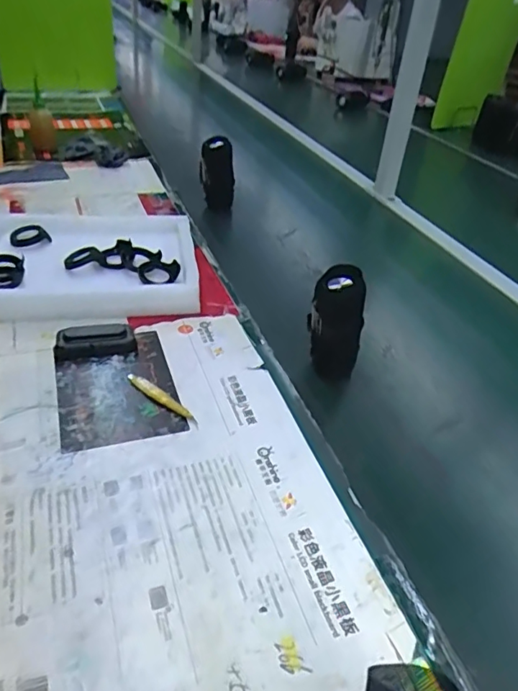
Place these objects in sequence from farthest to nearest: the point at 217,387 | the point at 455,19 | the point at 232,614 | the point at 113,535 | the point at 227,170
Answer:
1. the point at 455,19
2. the point at 227,170
3. the point at 217,387
4. the point at 113,535
5. the point at 232,614

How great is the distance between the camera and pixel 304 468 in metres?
0.598

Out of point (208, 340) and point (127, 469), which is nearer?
point (127, 469)

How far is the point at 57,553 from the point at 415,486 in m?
0.374

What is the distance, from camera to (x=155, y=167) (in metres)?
1.441

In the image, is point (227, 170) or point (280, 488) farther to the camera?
point (227, 170)

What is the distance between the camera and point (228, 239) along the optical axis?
1.218m

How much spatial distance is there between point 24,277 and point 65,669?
1.978ft

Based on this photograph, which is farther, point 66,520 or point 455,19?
point 455,19

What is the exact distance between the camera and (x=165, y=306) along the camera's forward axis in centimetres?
82.6

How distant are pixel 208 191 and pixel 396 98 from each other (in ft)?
1.610

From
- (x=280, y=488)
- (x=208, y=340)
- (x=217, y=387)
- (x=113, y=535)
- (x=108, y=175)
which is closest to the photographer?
(x=113, y=535)

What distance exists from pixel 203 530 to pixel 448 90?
205.0 centimetres

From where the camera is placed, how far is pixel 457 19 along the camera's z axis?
1849mm

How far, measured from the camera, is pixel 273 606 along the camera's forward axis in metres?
0.474

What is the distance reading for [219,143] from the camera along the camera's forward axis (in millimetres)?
1171

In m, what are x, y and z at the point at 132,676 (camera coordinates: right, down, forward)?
(-0.098, 0.258, 0.418)

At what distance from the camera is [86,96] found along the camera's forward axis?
6.973ft

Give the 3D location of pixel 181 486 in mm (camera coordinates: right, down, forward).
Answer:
(-82, 151, 572)

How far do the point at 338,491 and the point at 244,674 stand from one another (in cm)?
20.6

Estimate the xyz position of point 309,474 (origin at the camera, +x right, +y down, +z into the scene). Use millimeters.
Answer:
(56, 142, 592)

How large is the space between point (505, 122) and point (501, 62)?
501 millimetres

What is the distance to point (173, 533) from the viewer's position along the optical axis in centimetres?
52.7
